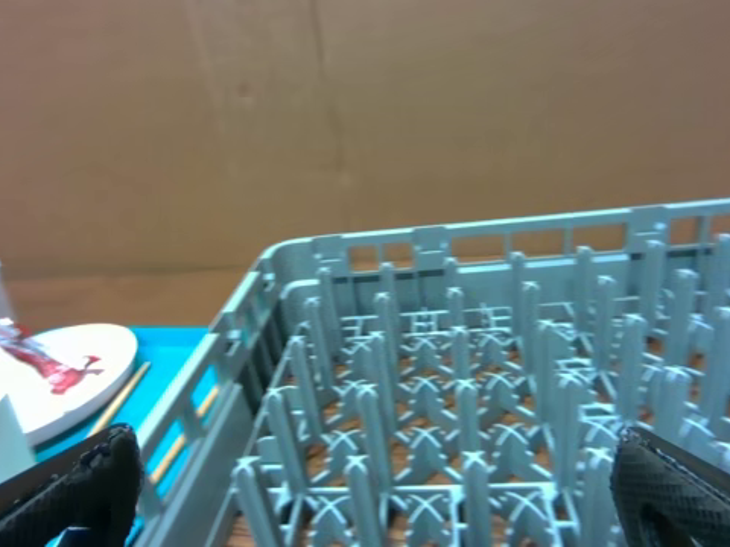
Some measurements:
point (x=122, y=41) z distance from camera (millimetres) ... 588
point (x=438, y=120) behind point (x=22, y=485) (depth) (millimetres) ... 483
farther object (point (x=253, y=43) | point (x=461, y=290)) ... point (x=253, y=43)
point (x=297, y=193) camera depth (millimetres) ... 630
